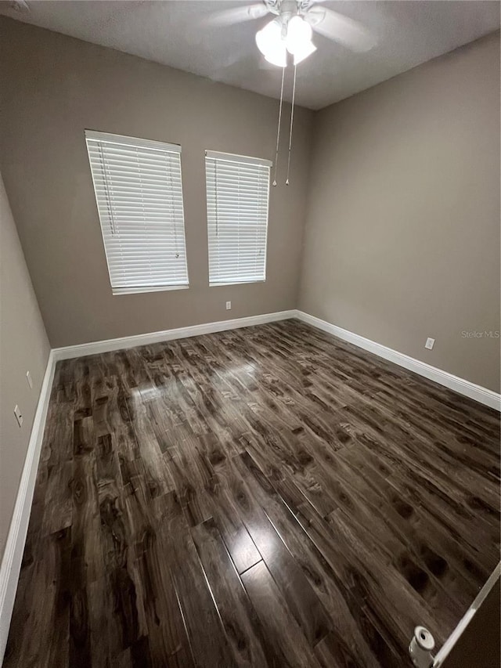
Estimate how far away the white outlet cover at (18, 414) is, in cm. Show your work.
Endpoints: (15, 406), (21, 425)
Physical size ~ 11.3 cm
Size in pixels = sqrt((21 - 15)**2 + (425 - 406)**2) = 20 px
Focal length ~ 260 px
Distance from the camera = focal length * physical size / size in pixels = 260 * 11.3 / 20 = 146.9 cm
